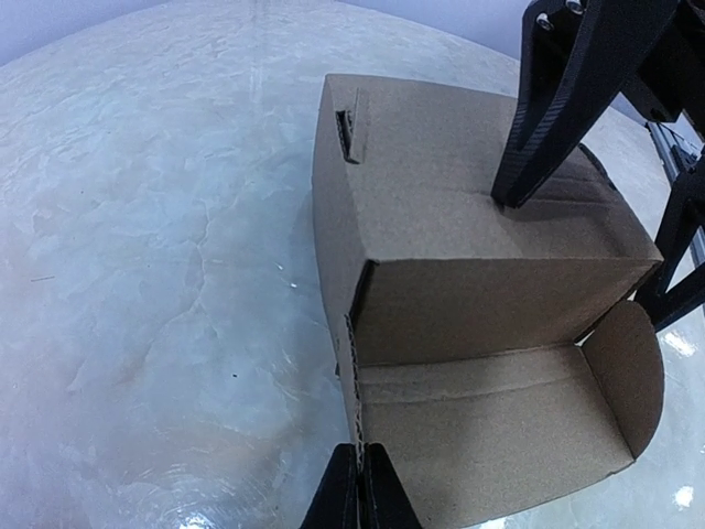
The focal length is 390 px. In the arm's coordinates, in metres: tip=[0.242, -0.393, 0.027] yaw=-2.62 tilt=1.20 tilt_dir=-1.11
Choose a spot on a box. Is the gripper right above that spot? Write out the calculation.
Box: at (464, 302)
Going straight down, the gripper lands at: (349, 472)
Offset right in the picture ≈ 0.027 m
Offset up in the picture ≈ 0.037 m
Picture right, in the arm's axes = (cos(yaw), sin(yaw)) = (cos(-2.62), sin(-2.62)) = (-0.867, -0.498)
Picture up, in the arm's axes = (-sin(yaw), cos(yaw)) = (0.498, -0.867)
Move = offset right * picture right + offset up * picture up = 0.027 * (-0.867, -0.498) + 0.037 * (0.498, -0.867) = (-0.005, -0.046) m
Goal = tip + move = (0.242, -0.393) + (-0.005, -0.046) = (0.237, -0.439) m
Length of the move = sqrt((-0.005)^2 + (-0.046)^2) = 0.046 m
Lined up (within 0.02 m)? 0.046 >= 0.02, so no
